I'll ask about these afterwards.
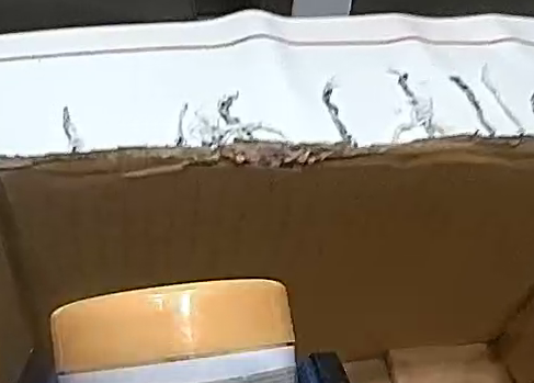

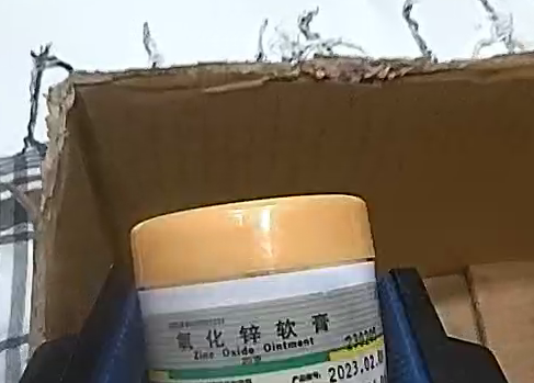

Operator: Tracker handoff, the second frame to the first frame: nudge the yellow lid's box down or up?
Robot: down
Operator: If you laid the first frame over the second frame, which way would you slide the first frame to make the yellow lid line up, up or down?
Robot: up
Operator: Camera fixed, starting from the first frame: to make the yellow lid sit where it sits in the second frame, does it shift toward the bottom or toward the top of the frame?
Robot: toward the top
